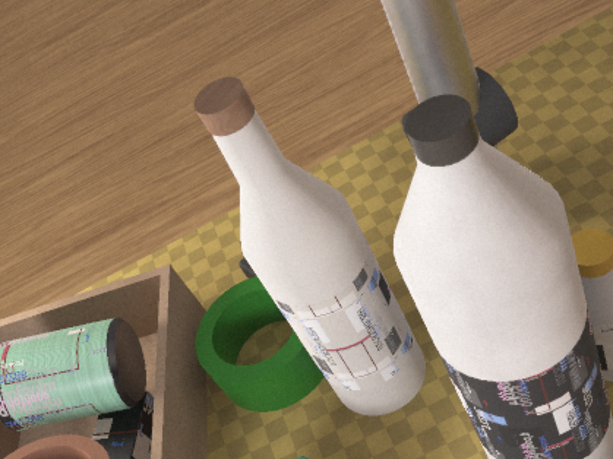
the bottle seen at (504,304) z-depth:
42 centimetres
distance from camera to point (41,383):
66 centimetres
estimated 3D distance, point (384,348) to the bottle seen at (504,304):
20 centimetres
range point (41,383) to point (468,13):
166 centimetres
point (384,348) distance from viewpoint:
61 centimetres
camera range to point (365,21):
222 centimetres
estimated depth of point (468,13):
208 centimetres
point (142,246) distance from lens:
197 centimetres
